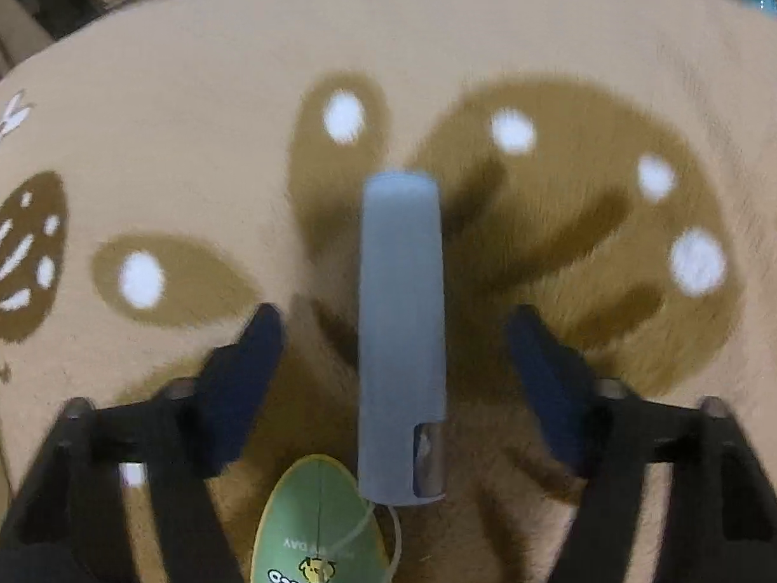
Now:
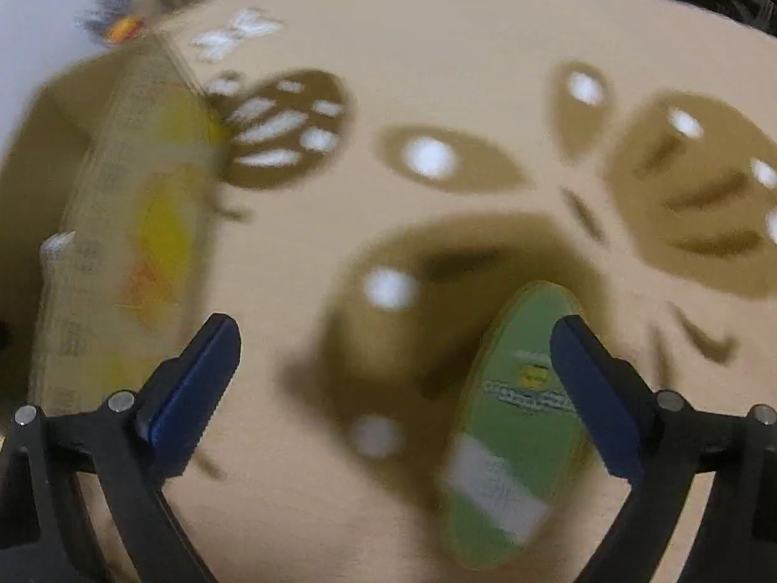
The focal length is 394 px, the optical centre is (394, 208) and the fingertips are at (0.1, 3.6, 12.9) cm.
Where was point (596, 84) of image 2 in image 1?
[362, 104]
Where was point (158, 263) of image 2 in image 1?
out of view
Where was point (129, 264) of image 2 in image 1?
out of view
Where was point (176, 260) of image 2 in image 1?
out of view
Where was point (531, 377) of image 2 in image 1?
[317, 570]
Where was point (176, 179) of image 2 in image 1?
out of view
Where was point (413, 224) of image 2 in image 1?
[128, 376]
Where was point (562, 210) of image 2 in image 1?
[302, 335]
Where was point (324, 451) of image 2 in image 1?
out of view
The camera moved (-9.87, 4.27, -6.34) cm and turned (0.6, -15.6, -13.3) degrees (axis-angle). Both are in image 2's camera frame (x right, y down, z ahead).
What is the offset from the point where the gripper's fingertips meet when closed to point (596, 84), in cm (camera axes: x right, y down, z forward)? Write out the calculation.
Match in image 1: (362, 104)
Lens distortion: too large to triangulate
Depth ≈ 24.5 cm
Right of the camera ≈ 14.5 cm
Down from the camera ≈ -8.9 cm
Offset = (right, down, depth) − fingertips = (14.5, -8.9, 24.5) − (0.1, 3.6, 12.9) = (14.4, -12.5, 11.6) cm
Between the fingers? no
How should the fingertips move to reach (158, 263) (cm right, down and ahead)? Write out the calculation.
Match in image 1: out of view, so can't triangulate
Depth ≈ 18.8 cm
Right of the camera ≈ -13.0 cm
Down from the camera ≈ 3.1 cm
Offset = (right, down, depth) − fingertips = (-13.0, 3.1, 18.8) − (0.1, 3.6, 12.9) = (-13.1, -0.5, 5.9) cm
Between the fingers? no
